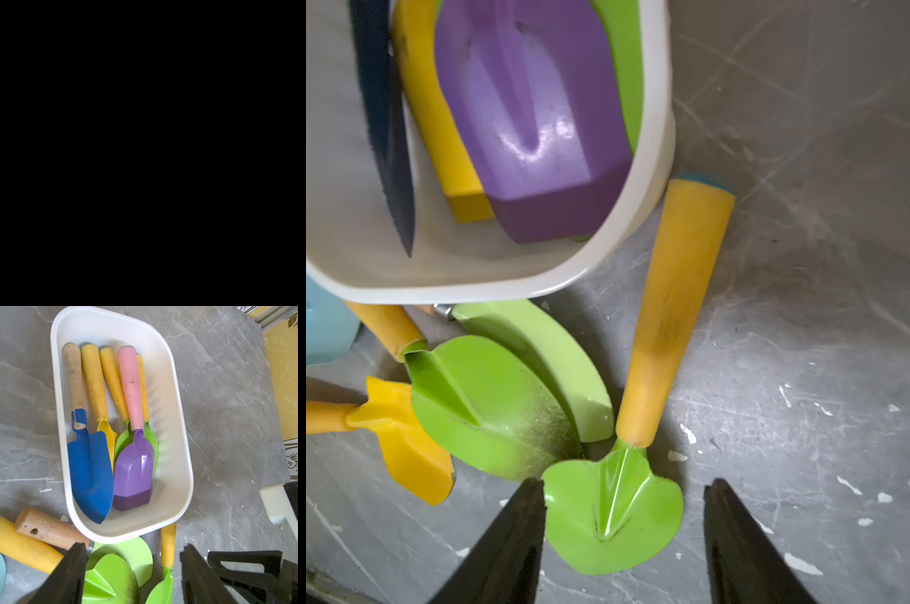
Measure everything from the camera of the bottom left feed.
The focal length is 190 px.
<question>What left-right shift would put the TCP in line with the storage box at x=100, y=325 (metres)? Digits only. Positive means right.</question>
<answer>-0.036</answer>
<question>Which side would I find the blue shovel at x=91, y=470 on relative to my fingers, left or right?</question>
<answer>left</answer>
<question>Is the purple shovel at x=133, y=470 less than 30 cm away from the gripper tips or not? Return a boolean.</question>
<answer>True</answer>
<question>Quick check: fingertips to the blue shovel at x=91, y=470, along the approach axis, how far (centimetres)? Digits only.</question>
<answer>11.9</answer>
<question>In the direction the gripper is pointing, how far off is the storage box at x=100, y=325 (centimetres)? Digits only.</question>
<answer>21.6</answer>
